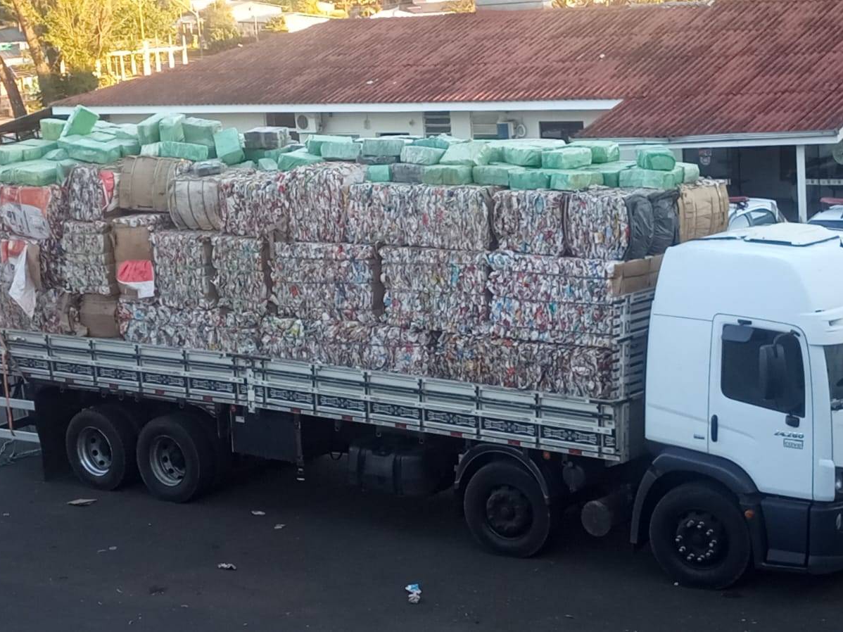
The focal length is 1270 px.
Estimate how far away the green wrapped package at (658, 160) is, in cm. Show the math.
Edge pixels: (636, 157), (676, 160)
Actual span ≈ 33.0 cm
Span in pixels = √((676 − 636)² + (160 − 157)²) = 40 px
Depth = focal length × actual span ÷ span in pixels = 1270 × 33.0 ÷ 40 = 1047.8 cm
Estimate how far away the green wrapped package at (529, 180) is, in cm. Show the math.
Edge pixels: (508, 179), (550, 179)
Actual span ≈ 34.1 cm
Span in pixels = 550 − 508 = 42 px
Depth = focal length × actual span ÷ span in pixels = 1270 × 34.1 ÷ 42 = 1031.1 cm
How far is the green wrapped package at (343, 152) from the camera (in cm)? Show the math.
Edge pixels: (320, 150), (361, 150)
Actual span ≈ 38.7 cm
Span in pixels = 361 − 320 = 41 px
Depth = focal length × actual span ÷ span in pixels = 1270 × 38.7 ÷ 41 = 1198.8 cm
